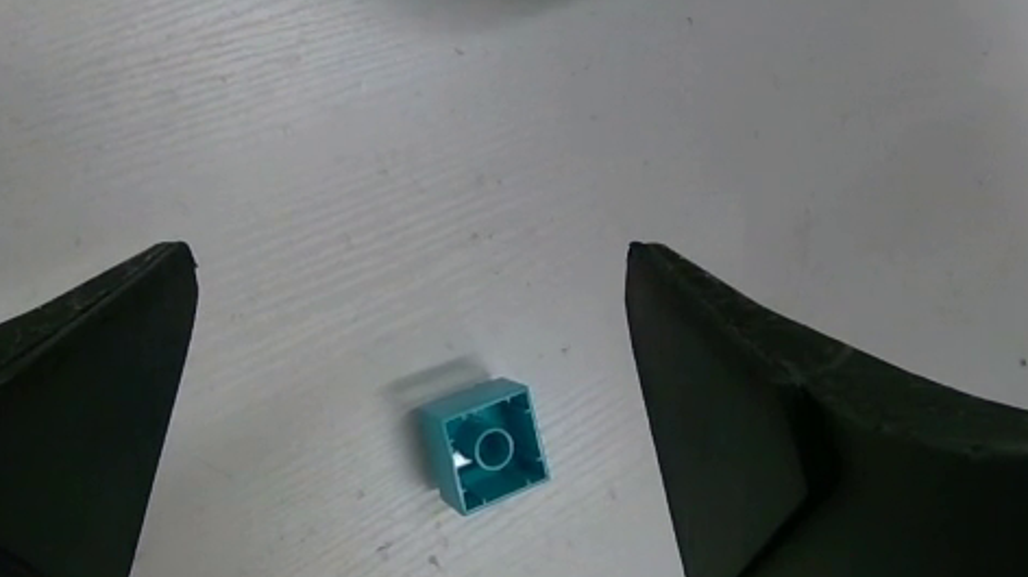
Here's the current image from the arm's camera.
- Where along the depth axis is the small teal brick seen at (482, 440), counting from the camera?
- about 275 millimetres
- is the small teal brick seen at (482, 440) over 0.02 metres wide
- yes
